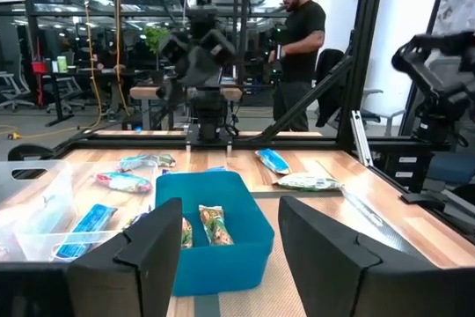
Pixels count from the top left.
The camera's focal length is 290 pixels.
Is the gripper going to be short of the Chewy bar at x=94, y=221 even after moving 300 mm in the direction it points? Answer: no
what sideways move puts the gripper in line with the Chewy bar at x=94, y=221? Answer: left 165 mm
In the eye-in-hand camera, how far vertically is the Chewy bar at x=94, y=221 from the gripper's approach line? Answer: down 154 mm
